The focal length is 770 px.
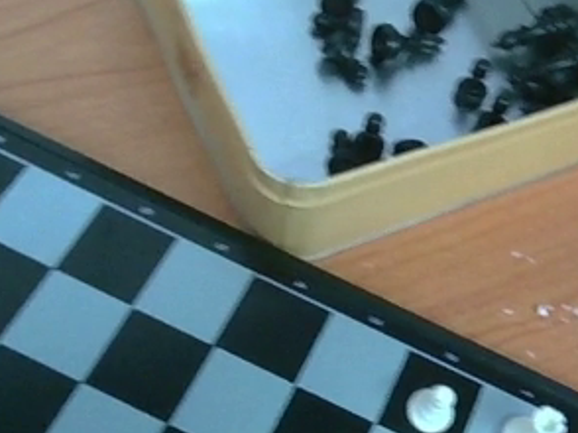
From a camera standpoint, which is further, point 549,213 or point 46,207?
point 549,213

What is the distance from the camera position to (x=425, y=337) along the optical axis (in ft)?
0.937

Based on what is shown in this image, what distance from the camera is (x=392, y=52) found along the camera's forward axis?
35.1cm

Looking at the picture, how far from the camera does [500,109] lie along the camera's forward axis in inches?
13.42

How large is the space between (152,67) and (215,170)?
0.059 m

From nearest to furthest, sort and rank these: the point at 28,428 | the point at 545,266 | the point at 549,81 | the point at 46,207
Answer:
1. the point at 28,428
2. the point at 46,207
3. the point at 545,266
4. the point at 549,81

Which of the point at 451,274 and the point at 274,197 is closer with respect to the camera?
the point at 274,197

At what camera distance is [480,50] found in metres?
0.377

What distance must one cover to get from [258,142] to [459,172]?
0.294 ft

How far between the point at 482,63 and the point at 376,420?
16.8cm

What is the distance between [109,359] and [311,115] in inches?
5.54

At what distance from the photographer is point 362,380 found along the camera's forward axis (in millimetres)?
276

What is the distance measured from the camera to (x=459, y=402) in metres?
0.273

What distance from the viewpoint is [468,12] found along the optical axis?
388 mm

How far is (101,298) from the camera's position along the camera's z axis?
28.5 cm

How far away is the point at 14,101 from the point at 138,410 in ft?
0.492

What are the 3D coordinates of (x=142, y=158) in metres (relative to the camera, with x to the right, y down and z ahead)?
(-0.059, -0.023, 0.334)

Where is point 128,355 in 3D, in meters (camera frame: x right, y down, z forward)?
(-0.055, 0.048, 0.275)

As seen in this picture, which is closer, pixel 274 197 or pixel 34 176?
pixel 274 197

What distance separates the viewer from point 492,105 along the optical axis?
1.133 ft

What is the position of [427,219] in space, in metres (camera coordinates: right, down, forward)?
(0.060, 0.001, 0.329)

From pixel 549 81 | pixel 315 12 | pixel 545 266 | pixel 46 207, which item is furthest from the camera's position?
pixel 315 12

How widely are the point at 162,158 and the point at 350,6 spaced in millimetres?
112
